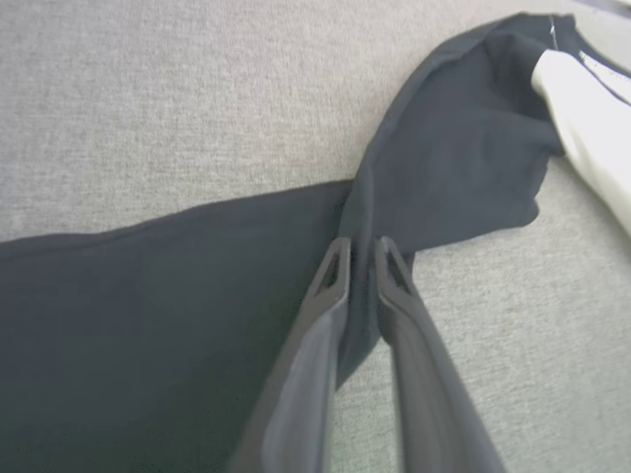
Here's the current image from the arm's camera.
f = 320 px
The z-distance from the camera to the surface at (142, 393) is 11 cm.
The z-distance from the camera to the black sleeve at (127, 295) is 12 cm.
The z-distance from the camera to the surface at (518, 228) is 16 cm.
The z-distance from the camera to the surface at (37, 306) is 11 cm.
